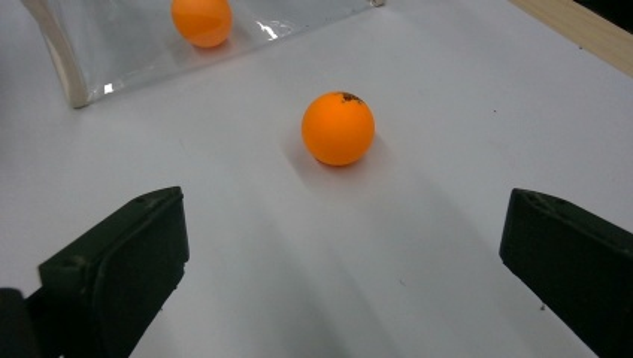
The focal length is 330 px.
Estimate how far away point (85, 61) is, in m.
0.229
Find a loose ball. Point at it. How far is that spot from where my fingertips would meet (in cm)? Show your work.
Where the fingertips would meet: at (341, 197), depth ≈ 11.2 cm
Loose ball: at (338, 129), depth ≈ 16.2 cm
Forward = object depth - fingertip depth = 16.2 - 11.2 = 5.0 cm
Right of the fingertips ≈ 0.2 cm
Down from the fingertips ≈ -3.1 cm
Straight-line distance = √(forward² + right² + down²) = √(5.0² + 0.2² + (-3.1)²) = 5.9 cm
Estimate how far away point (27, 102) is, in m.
0.208
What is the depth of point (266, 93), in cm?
21.7
